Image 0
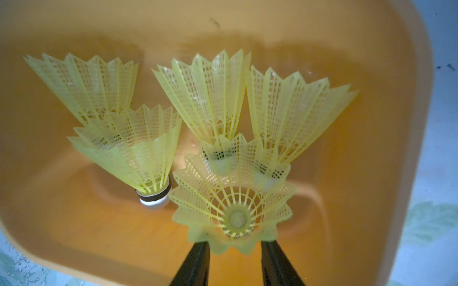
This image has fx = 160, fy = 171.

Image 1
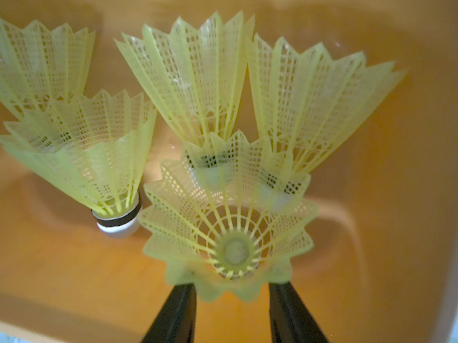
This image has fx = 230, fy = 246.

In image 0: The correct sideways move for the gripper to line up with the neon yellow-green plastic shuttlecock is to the left.
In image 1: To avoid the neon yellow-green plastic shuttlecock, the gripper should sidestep right.
